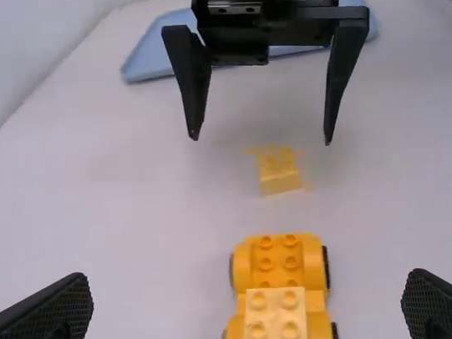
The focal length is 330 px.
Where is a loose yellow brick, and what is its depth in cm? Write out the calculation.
Pixel: (279, 177)
Opposite edges: (258, 172), (296, 162)
Size in the image = √((296 - 258)² + (172 - 162)²) = 39 px
Actual size ≈ 3.2 cm
Distance from the camera = focal length · actual size / size in the image = 330 · 3.2 / 39 = 27.1 cm
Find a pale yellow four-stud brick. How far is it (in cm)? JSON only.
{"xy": [275, 329], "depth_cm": 16.0}
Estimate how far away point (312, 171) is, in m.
0.29
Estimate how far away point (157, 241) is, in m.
0.27
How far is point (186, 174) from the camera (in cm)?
31.6
